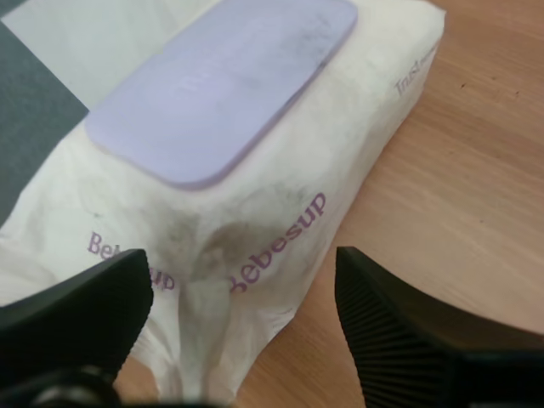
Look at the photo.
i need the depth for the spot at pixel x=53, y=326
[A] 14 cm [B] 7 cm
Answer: [B] 7 cm
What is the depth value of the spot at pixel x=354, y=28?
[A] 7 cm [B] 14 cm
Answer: [B] 14 cm
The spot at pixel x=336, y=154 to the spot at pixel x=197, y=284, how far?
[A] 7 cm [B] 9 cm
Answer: [A] 7 cm
